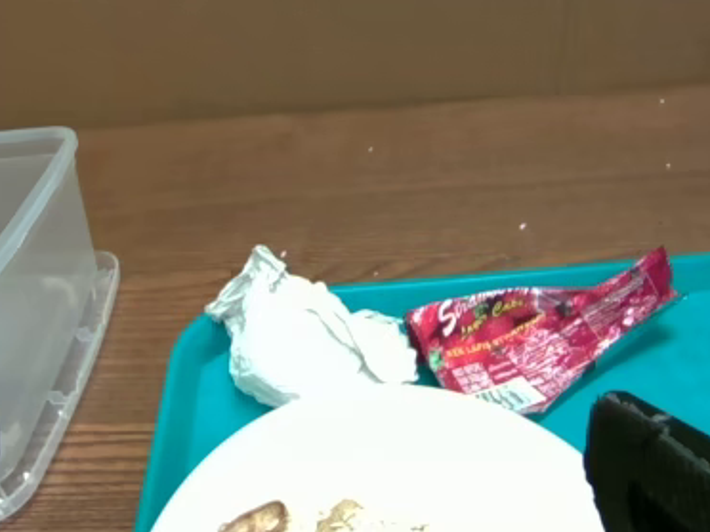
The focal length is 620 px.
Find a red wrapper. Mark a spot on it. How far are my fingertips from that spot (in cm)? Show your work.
Where the fingertips would meet: at (288, 415), depth ≈ 9.5 cm
Red wrapper: at (510, 344), depth ≈ 30.2 cm
Forward = object depth - fingertip depth = 30.2 - 9.5 = 20.7 cm
Right of the fingertips ≈ 10.7 cm
Down from the fingertips ≈ 3.8 cm
Straight-line distance = sqrt(forward^2 + right^2 + down^2) = sqrt(20.7^2 + 10.7^2 + 3.8^2) = 23.6 cm
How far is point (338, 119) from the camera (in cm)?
59.7
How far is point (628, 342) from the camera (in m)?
0.314
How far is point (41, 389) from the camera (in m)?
0.303
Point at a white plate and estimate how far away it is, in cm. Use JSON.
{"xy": [426, 452], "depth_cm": 25.5}
